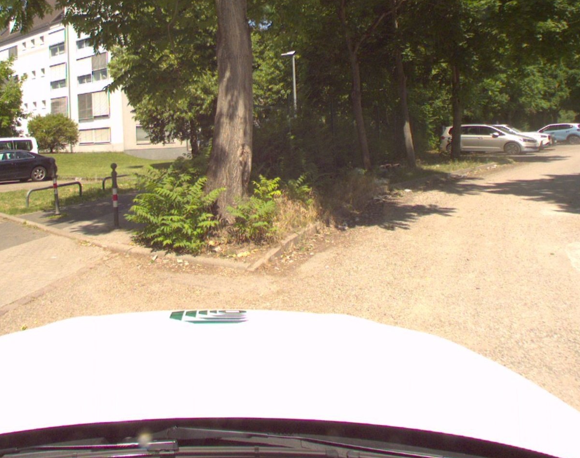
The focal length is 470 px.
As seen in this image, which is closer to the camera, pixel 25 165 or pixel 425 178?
pixel 425 178

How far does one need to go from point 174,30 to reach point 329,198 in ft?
12.7

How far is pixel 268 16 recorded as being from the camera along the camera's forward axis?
24.2 ft

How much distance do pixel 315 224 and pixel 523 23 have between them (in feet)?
42.9

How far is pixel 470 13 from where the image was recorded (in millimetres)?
13958

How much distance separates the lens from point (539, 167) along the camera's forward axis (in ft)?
55.5

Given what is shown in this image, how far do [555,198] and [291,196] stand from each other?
5.52 meters

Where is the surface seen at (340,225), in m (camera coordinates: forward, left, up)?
(7.56, -0.70, 0.09)

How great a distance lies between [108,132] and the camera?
3589 centimetres

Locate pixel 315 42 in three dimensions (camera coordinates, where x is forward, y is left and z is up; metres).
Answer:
(10.85, -0.59, 4.33)

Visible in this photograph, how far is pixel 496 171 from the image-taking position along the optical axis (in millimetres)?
15747

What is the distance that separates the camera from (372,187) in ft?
34.5

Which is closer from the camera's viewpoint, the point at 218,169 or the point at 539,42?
the point at 218,169

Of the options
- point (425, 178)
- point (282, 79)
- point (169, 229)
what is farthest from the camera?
point (282, 79)

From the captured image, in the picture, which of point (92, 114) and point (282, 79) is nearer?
point (282, 79)

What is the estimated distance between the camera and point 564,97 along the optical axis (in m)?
47.7

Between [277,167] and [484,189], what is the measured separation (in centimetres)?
546

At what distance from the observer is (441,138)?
3140cm

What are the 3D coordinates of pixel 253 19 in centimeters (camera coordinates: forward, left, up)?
(793, 64, 367)

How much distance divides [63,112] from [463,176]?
36.0m

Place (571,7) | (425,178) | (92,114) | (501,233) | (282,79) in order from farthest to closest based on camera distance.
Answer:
(92,114) > (282,79) > (571,7) > (425,178) > (501,233)

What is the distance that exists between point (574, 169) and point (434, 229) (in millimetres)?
10521

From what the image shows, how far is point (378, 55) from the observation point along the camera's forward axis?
55.3ft
